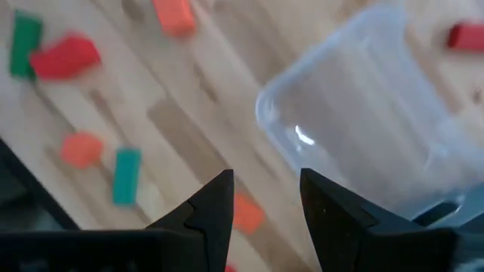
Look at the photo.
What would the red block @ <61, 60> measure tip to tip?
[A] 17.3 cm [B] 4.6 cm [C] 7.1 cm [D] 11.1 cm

C

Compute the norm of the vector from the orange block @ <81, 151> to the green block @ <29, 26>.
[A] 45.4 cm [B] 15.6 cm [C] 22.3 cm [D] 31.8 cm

B

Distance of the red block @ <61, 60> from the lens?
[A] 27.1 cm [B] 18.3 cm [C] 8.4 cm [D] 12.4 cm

A

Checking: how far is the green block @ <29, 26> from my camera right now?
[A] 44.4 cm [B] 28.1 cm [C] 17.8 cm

B

